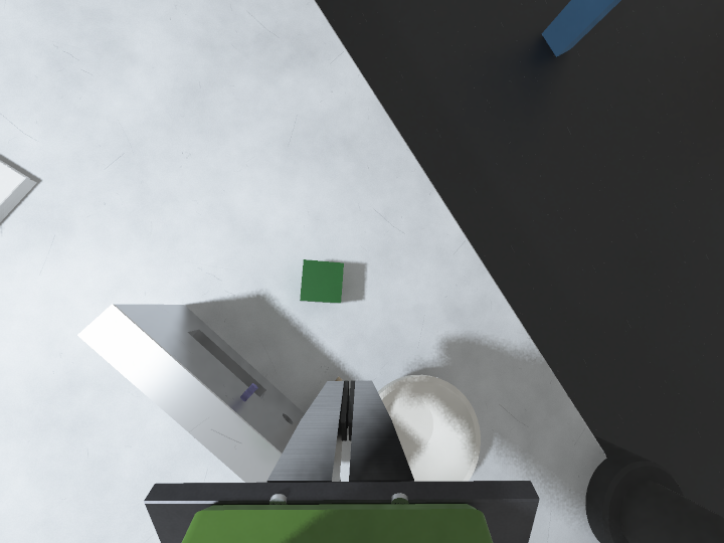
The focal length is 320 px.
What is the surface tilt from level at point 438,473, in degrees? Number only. 58
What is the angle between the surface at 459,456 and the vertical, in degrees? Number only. 23
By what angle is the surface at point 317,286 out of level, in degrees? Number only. 0
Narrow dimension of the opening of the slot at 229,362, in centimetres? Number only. 2.4
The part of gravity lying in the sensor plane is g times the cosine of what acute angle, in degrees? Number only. 78
